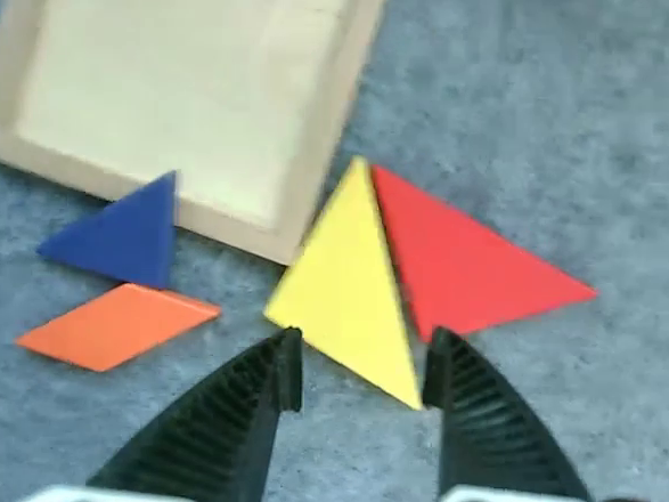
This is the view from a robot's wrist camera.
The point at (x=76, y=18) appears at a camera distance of 7.1 inches.
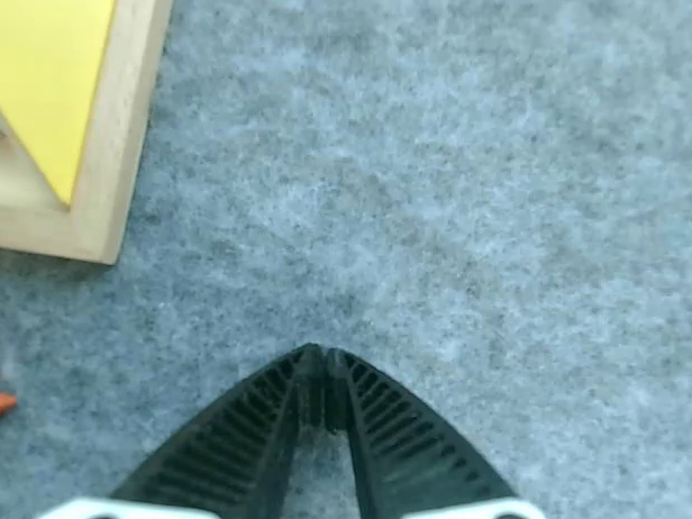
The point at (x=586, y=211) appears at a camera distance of 4.8 inches.
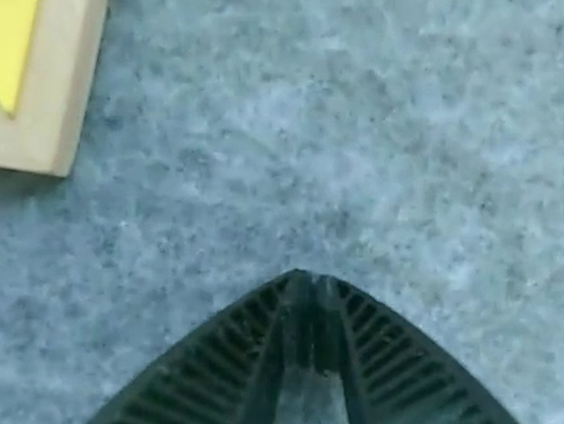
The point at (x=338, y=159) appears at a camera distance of 4.8 inches.
